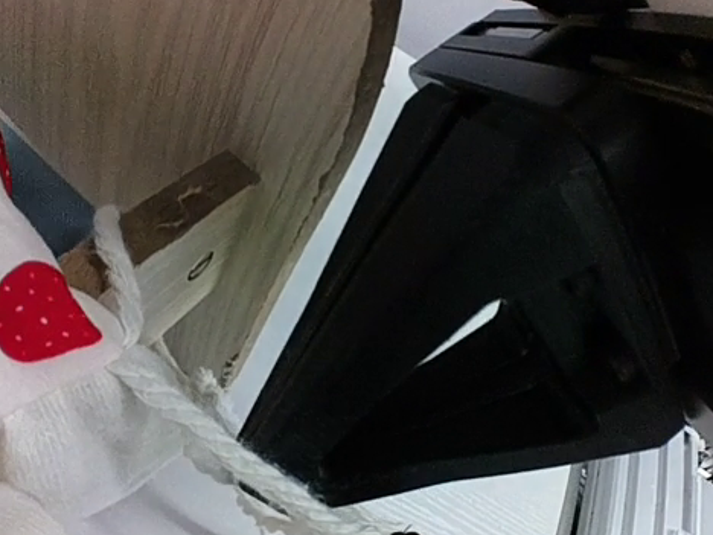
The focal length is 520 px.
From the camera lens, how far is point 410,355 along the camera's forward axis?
69 millimetres

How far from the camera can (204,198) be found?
11.7cm

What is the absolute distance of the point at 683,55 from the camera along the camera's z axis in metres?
0.048

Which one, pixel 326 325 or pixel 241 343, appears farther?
pixel 241 343

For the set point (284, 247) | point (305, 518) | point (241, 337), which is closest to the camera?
point (305, 518)

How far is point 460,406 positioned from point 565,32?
6.7 cm

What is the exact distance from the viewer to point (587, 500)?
10.18 inches

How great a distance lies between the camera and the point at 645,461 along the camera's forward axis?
0.282m

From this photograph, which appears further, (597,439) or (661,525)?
(661,525)

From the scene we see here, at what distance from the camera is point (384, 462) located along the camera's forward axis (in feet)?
0.292

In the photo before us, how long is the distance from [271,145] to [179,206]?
25mm

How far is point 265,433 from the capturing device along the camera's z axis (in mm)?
83

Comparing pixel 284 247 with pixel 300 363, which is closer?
pixel 300 363

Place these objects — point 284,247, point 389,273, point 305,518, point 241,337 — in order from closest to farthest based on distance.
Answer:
point 389,273
point 305,518
point 284,247
point 241,337

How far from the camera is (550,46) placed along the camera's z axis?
6.9 cm

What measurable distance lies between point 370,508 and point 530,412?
0.150m

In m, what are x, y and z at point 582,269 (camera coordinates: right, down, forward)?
(0.027, 0.000, 0.059)

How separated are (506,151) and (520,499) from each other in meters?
0.243

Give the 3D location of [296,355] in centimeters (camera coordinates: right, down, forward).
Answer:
(-0.9, 1.3, 7.8)

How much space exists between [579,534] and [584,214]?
262 millimetres

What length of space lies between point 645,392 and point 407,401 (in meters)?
0.045

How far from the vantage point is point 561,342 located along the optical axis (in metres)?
0.073

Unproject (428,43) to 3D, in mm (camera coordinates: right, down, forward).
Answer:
(74, -236, 510)
